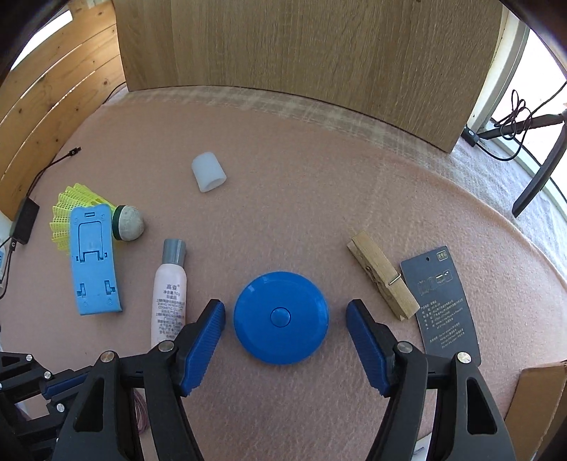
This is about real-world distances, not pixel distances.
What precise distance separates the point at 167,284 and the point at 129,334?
0.057m

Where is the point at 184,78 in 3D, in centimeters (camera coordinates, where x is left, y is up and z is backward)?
(14.9, 24.9, -22.9)

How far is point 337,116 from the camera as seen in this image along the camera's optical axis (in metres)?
0.192

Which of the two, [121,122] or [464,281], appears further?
[121,122]

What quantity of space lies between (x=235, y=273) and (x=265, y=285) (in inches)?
1.09

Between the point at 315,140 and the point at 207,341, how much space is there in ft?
0.560

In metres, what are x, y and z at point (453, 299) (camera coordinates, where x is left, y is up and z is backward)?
(-0.119, -0.038, -0.117)

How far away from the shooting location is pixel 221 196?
154 mm

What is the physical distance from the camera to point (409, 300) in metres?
0.109

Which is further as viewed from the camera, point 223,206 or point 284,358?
point 223,206

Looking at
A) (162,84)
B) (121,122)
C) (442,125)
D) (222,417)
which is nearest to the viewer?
(222,417)

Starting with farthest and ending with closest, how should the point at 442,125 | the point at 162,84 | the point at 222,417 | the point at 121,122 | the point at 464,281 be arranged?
the point at 162,84 > the point at 121,122 > the point at 442,125 > the point at 464,281 > the point at 222,417

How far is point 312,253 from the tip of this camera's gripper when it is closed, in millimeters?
36

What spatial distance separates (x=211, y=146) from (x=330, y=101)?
0.446 feet

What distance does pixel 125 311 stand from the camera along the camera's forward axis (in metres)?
0.121

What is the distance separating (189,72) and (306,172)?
254 mm

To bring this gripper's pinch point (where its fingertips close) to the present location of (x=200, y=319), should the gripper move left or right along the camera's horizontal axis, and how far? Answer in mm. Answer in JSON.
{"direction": "left", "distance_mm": 41}

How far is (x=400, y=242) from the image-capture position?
135mm

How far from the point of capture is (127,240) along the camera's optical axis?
0.134 m

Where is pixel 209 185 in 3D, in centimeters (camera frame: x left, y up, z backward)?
(5.5, 4.5, -15.0)

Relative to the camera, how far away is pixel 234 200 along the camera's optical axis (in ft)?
0.497

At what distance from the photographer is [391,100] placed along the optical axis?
16.5 centimetres

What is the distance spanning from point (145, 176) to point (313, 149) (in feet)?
0.509

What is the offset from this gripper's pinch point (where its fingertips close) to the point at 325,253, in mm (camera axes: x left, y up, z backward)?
(-24, 32, -5)

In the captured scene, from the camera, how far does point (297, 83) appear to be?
19.4cm

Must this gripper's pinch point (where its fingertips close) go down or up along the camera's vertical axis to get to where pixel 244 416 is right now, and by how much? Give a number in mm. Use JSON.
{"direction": "down", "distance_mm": 62}

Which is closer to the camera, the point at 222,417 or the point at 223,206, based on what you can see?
the point at 222,417
